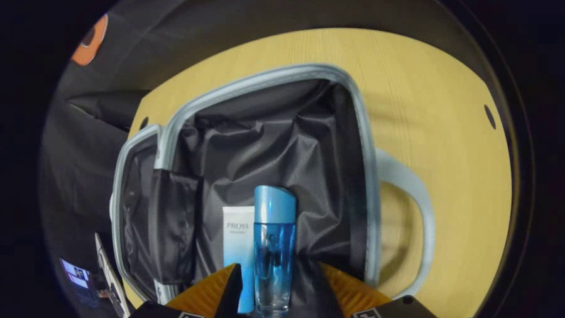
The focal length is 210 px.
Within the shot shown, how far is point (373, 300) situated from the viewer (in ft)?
0.226

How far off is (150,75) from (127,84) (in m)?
0.068

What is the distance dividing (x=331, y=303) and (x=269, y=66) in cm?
30.3

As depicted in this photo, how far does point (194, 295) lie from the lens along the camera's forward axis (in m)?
0.074

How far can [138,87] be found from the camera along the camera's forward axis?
43.0 cm

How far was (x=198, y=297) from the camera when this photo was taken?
0.073 meters

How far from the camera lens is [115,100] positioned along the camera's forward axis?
40.8 cm

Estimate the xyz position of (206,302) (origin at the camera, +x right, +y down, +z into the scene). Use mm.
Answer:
(-36, 74, 69)

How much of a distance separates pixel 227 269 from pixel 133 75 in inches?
21.82

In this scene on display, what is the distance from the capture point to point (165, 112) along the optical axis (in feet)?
1.127

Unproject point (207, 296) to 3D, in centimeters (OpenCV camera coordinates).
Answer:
(-3.7, 7.5, 7.5)

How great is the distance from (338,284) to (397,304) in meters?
0.040

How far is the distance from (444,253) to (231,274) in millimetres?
192

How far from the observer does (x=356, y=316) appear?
5.3 cm

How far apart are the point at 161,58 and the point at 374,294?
60.0cm

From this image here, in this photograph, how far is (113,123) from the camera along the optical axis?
0.464m

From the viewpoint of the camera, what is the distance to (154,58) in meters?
0.385

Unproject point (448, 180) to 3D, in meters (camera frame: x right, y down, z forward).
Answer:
(0.160, 0.012, 0.151)
